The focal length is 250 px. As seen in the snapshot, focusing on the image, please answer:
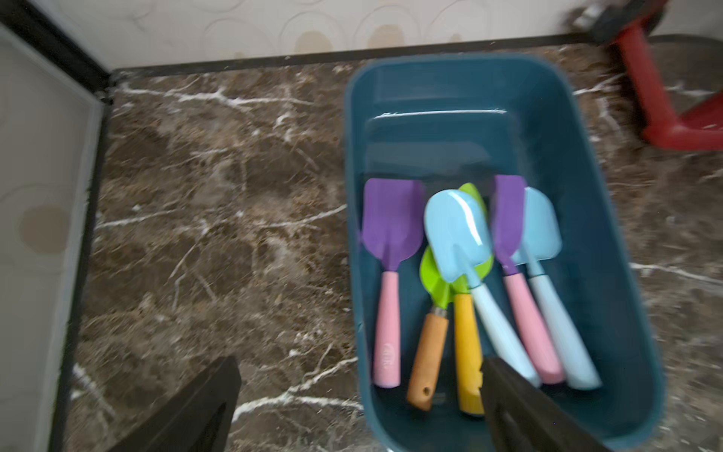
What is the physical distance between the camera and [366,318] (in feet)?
0.891

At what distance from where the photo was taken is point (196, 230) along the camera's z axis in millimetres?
301

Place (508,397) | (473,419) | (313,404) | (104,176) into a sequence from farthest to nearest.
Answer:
1. (104,176)
2. (313,404)
3. (473,419)
4. (508,397)

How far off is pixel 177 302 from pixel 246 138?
7.92 inches

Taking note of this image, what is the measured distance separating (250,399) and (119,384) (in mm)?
137

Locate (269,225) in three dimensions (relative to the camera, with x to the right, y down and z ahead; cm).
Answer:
(-10.7, 0.0, 30.4)

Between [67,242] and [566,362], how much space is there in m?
0.603

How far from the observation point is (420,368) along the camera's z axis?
24.9 cm

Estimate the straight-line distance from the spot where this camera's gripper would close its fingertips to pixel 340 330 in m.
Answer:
0.192

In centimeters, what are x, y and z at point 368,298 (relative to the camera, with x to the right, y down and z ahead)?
(1.1, 7.5, 27.8)

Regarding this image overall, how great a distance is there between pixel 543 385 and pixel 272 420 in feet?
0.892

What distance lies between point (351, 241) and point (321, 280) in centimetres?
8.5

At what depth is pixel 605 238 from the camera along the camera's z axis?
24.2 cm

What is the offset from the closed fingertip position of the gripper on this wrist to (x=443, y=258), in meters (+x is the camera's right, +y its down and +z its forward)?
(0.088, -0.019, 0.166)

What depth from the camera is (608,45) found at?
1.228 feet

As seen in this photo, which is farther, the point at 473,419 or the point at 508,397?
the point at 473,419

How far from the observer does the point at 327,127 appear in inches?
13.31

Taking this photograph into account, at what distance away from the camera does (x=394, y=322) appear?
0.261 m

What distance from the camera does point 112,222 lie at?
301 mm

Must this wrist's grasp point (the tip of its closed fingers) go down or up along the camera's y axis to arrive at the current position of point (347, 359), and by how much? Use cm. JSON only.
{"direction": "down", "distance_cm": 8.4}

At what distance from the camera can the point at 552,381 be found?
0.795ft

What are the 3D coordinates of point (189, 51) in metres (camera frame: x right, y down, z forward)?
(-0.248, -0.239, 0.369)

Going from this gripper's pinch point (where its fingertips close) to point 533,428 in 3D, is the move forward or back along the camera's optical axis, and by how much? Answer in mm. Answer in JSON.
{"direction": "back", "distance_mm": 27}

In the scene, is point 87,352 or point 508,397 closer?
point 508,397

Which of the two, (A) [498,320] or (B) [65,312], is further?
(B) [65,312]

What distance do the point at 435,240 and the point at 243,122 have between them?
11.15 inches

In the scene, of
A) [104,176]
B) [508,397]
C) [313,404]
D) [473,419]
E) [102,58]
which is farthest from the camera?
[102,58]
